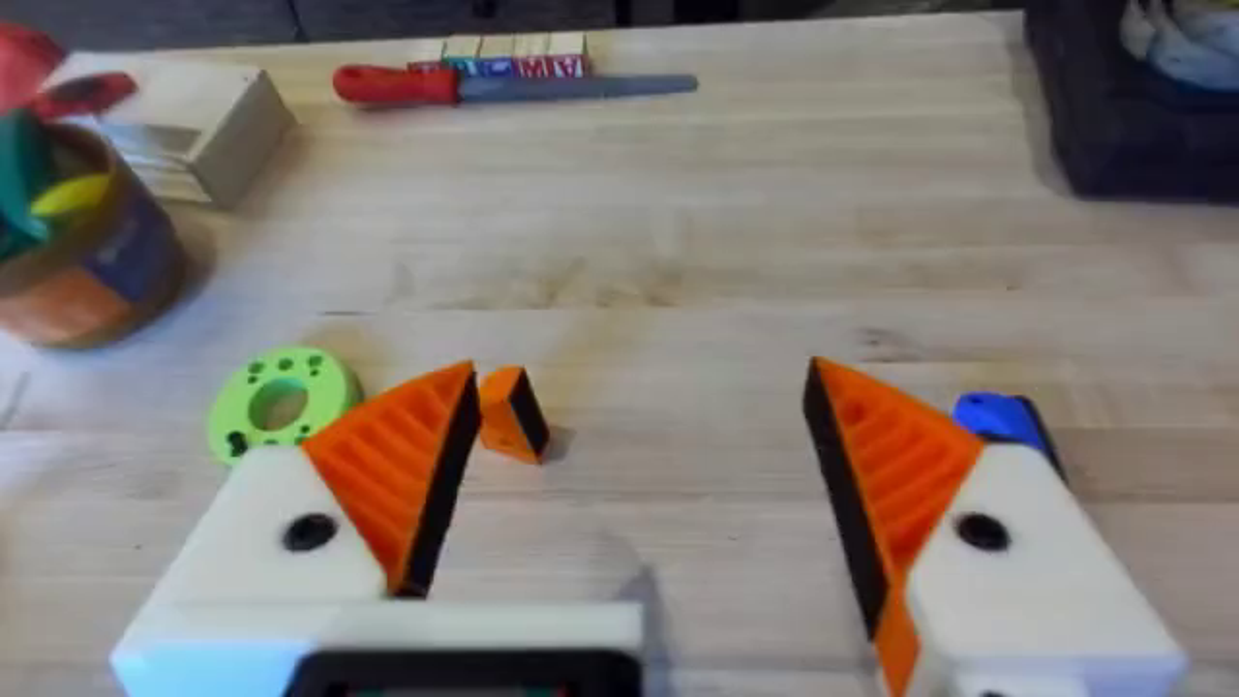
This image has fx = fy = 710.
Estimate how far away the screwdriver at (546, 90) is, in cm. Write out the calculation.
Physical span ≈ 28.0 cm
Edges: (333, 84), (666, 94)
Apparent span = √((666 − 333)² + (94 − 84)²) = 333 px
Depth = focal length × physical span / apparent span = 710 × 28.0 / 333 = 59.7 cm
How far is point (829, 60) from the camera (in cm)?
60.7
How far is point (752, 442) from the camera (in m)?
0.426
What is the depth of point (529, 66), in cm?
60.1
